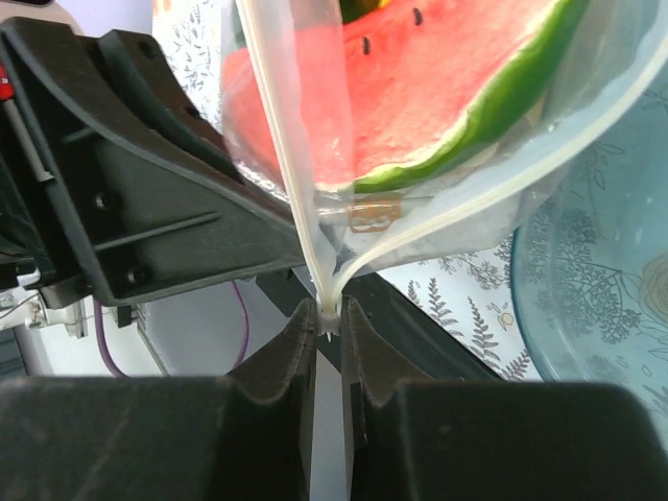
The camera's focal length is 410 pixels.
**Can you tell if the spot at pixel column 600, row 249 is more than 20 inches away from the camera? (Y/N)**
N.

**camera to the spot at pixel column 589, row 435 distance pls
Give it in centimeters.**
About 3.1 centimeters.

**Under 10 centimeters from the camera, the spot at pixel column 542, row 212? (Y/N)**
N.

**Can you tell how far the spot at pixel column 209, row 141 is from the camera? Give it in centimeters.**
About 15.9 centimeters.

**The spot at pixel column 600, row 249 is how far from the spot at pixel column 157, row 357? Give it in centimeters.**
About 86.4 centimeters.

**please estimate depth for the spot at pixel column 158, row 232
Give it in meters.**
About 0.145 meters.

